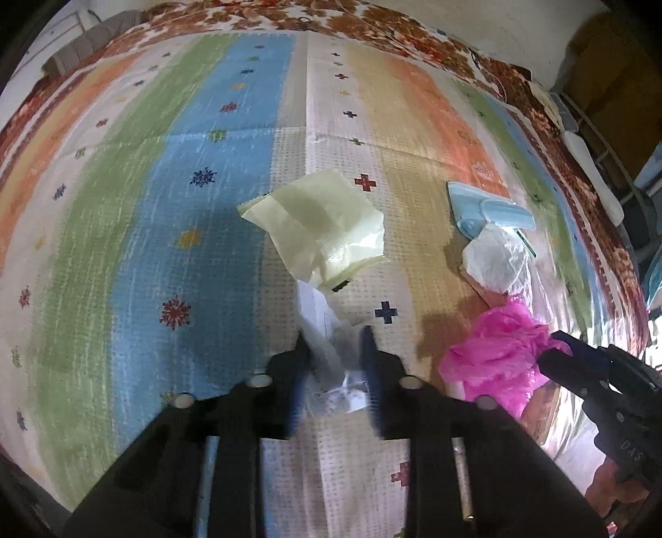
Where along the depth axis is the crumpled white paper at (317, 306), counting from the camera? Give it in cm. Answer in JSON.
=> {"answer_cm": 12.1}
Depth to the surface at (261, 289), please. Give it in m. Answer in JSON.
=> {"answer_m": 0.162}
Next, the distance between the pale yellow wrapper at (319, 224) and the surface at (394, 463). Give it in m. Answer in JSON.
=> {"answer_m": 0.159}
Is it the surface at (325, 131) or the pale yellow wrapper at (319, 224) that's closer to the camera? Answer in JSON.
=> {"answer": "pale yellow wrapper at (319, 224)"}
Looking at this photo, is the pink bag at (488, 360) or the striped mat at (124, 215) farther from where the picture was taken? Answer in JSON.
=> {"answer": "striped mat"}
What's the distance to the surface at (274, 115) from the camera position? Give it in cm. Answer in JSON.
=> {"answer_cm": 23.3}
